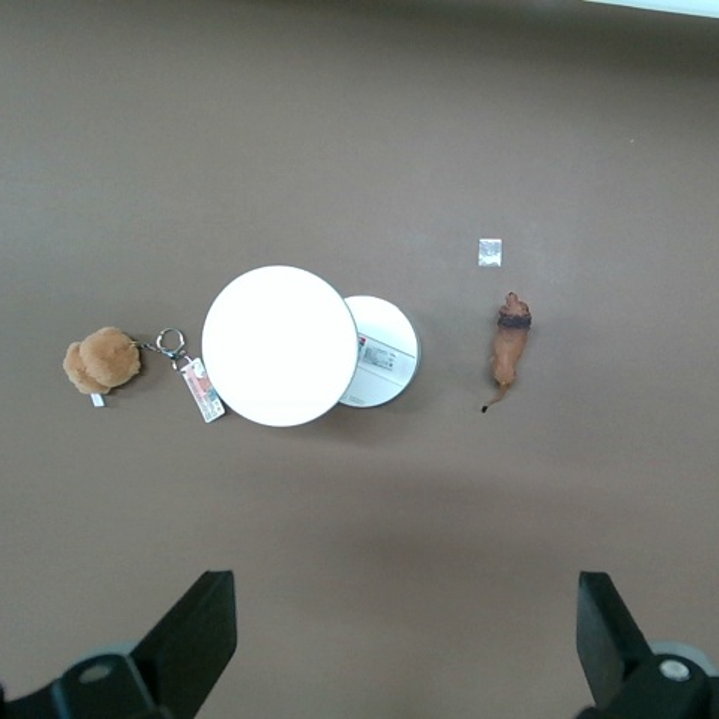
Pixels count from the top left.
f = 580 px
* **the lion statue at column 511, row 349 offset left or right of the jaws:** 77mm to the right
* **fingers to the lion statue at column 511, row 349 forward along the gripper's pointing direction:** 432mm
* **vertical error from the gripper's centerline to the lion statue at column 511, row 349, wrist view:** 41mm up
